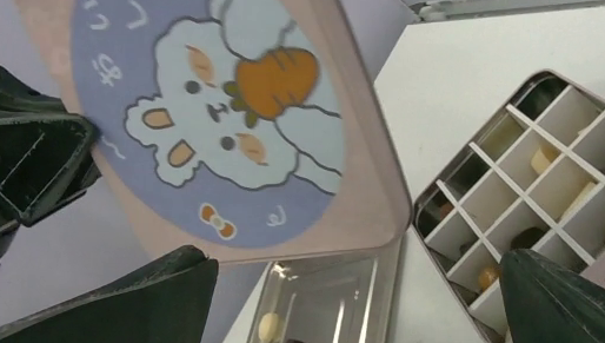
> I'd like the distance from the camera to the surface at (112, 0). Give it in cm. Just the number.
24.8
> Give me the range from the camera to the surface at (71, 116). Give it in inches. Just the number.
12.0
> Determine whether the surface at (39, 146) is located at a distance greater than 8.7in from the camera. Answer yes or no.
yes
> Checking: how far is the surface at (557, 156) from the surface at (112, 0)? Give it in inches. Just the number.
12.8
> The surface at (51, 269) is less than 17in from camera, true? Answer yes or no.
no
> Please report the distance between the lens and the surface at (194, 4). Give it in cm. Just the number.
22.7
